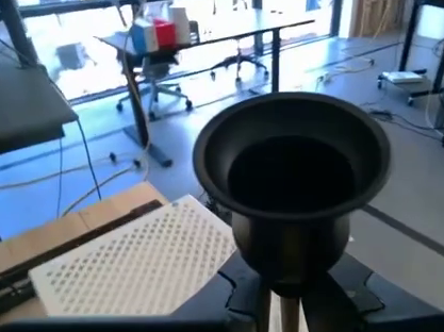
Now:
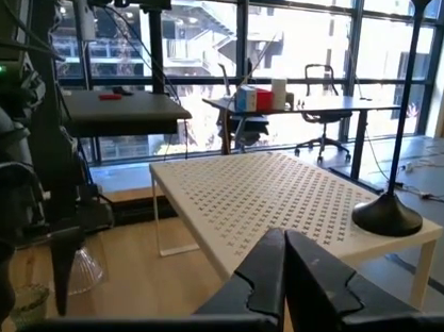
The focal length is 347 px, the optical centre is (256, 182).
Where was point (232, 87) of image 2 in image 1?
[126, 13]
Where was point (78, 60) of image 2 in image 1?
out of view
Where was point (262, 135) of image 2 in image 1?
[172, 66]
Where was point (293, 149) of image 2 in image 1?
[208, 71]
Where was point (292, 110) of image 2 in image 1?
[199, 41]
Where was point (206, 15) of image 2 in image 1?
out of view
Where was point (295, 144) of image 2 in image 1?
[210, 65]
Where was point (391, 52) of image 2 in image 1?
out of view
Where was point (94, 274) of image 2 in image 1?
out of view
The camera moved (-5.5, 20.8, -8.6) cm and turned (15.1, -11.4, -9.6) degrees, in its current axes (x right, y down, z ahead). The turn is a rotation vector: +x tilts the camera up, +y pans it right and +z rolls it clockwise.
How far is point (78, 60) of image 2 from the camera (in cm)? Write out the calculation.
In image 1: out of view, so can't triangulate
Estimated depth ≈ 324.9 cm
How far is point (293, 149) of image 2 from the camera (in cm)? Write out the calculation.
In image 1: (208, 71)
Lens distortion: small
With the camera's turn undone = (208, 71) rotated by (-15.1, 11.4, 9.6) degrees = (289, 166)
Parallax in y = 166 - 149 = 17 px
Pixels from centre = 166 - 182 = -16 px
Depth = (focal length · move down - pixels from centre · move ahead) / parallax = (347 · 20.8 - (-16) · (-8.6)) / 17 = (7217.6 - 137.6) / 17 = 7080 / 17 = 416.5 cm
